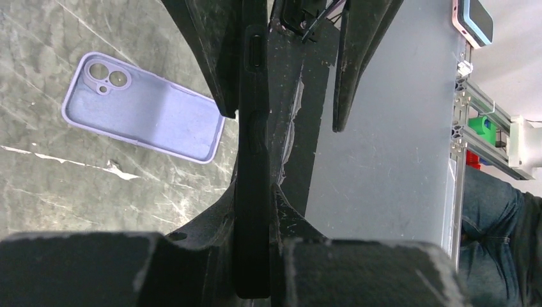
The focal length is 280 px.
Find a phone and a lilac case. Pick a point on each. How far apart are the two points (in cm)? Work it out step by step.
Phone: pixel (471, 17), depth ≈ 65.9 cm
Lilac case: pixel (134, 108), depth ≈ 28.5 cm
Offset in the image plane ≈ 68.8 cm
Depth offset = 65.9 − 28.5 = 37.4 cm
Distance = √(offset in the image plane² + depth offset²) = √(68.8² + 37.4²) = 78.3 cm
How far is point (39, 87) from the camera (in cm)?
24.8
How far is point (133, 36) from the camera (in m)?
0.292
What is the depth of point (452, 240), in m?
0.611
